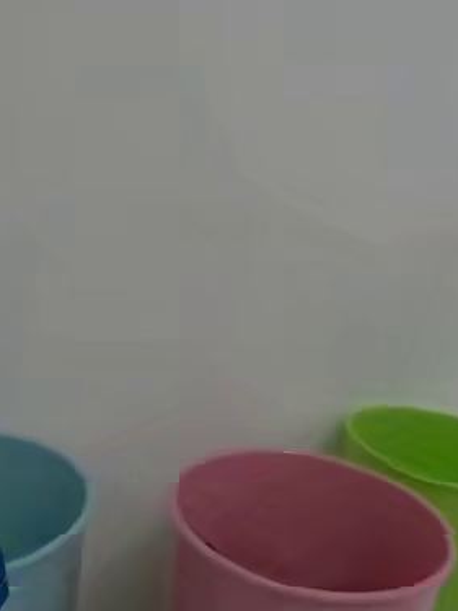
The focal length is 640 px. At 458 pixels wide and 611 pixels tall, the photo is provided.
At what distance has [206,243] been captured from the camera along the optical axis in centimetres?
45.4

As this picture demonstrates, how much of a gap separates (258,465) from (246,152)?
214 mm

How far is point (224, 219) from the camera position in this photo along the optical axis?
1.492 feet

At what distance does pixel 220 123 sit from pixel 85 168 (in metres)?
0.10

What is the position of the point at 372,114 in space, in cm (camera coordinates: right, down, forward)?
(10.6, -13.9, 48.4)

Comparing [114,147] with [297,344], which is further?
[297,344]

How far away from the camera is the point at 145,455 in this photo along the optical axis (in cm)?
47.0

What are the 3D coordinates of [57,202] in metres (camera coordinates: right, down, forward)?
(-0.105, -0.062, 0.407)

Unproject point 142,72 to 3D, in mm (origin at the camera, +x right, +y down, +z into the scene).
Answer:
(-52, -141, 412)

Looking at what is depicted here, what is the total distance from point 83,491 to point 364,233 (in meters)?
0.29

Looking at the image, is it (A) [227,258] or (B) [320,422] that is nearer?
(A) [227,258]

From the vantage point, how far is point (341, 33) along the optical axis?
0.46 m

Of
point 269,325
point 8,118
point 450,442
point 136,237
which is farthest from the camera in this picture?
point 450,442

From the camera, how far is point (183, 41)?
41.8 centimetres

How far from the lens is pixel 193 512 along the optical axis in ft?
1.30

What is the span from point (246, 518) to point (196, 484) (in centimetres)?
6.1

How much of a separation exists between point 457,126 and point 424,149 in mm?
35

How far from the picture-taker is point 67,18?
1.275 ft

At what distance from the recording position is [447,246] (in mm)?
537

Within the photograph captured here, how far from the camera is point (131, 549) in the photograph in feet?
1.58

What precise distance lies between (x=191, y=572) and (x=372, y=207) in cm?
31.2

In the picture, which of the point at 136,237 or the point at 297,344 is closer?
the point at 136,237

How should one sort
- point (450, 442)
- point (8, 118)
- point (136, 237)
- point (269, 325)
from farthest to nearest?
point (450, 442) → point (269, 325) → point (136, 237) → point (8, 118)
